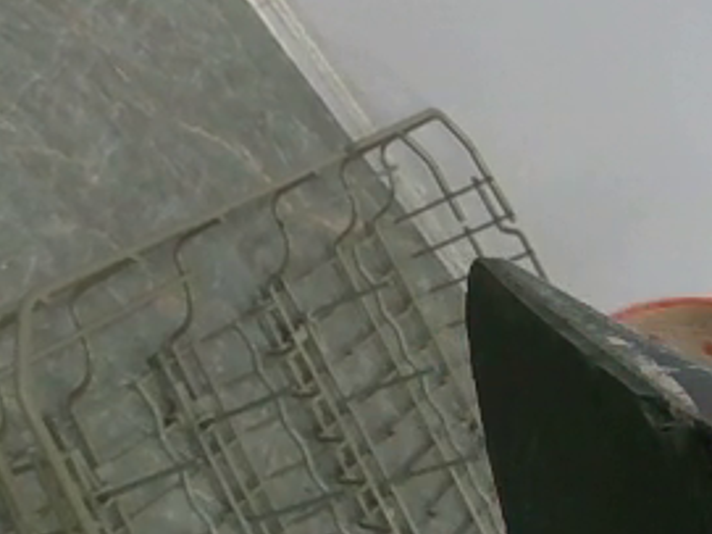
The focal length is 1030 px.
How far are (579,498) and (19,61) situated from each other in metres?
0.53

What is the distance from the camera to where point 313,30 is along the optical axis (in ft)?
2.58

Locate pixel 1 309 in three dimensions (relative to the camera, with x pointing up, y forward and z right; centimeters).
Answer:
(-2.2, 50.2, -17.8)

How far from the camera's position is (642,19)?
702 mm

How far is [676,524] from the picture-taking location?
0.09m

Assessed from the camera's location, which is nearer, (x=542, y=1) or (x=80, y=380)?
(x=80, y=380)

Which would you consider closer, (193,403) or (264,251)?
(193,403)

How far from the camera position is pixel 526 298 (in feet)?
0.42

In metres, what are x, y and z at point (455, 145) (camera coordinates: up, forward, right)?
(0.093, 0.797, 0.074)

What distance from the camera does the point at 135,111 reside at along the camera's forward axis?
630mm

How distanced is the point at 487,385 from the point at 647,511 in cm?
5.0

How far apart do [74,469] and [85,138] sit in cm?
19.5

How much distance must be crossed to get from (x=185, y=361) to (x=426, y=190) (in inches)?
12.01

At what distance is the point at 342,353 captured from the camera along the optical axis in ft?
2.31

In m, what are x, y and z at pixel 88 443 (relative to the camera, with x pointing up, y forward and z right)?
(-0.089, 0.517, -0.136)

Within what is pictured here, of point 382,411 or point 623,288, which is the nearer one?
point 382,411

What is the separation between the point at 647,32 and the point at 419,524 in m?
0.35

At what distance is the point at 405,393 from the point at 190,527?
232 mm

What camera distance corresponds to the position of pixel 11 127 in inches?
21.58

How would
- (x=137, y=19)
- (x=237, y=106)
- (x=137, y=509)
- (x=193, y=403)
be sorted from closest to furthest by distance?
(x=137, y=509), (x=193, y=403), (x=137, y=19), (x=237, y=106)

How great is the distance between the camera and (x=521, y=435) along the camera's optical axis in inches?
4.99

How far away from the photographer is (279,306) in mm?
669

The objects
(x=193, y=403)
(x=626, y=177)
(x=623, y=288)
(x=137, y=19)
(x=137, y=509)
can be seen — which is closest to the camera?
(x=137, y=509)
